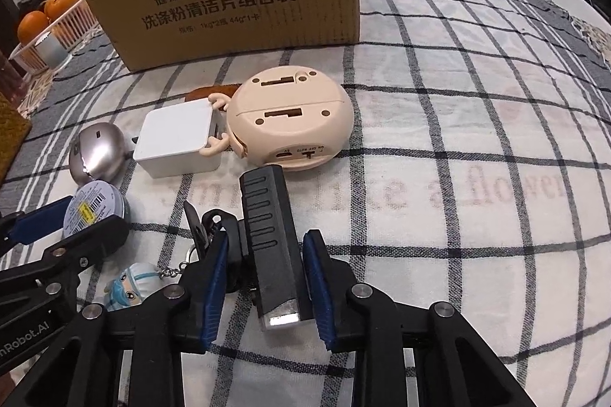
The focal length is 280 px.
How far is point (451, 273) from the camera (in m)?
0.107
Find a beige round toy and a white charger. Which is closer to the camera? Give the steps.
Beige round toy: pixel (290, 117), depth ≈ 13.5 cm
White charger: pixel (182, 138), depth ≈ 16.1 cm
Comparison: 13.5 < 16.1
Answer: beige round toy
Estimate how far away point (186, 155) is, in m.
0.157
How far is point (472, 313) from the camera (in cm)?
9.2
